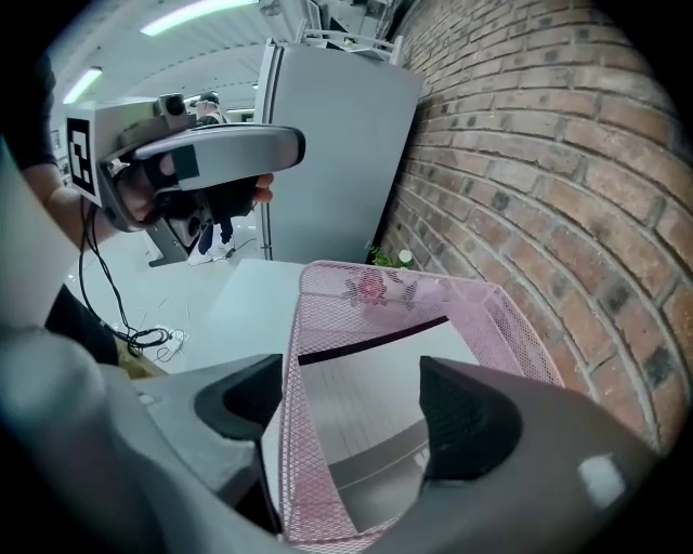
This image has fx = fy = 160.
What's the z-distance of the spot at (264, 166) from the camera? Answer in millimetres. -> 73mm
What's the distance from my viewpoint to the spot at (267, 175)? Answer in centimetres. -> 12.8cm
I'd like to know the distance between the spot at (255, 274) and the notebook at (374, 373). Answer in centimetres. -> 55.6cm
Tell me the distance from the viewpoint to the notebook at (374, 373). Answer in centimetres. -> 14.0cm
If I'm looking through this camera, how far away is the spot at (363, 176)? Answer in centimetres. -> 58.4cm
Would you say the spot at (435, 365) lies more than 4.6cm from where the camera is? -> Yes
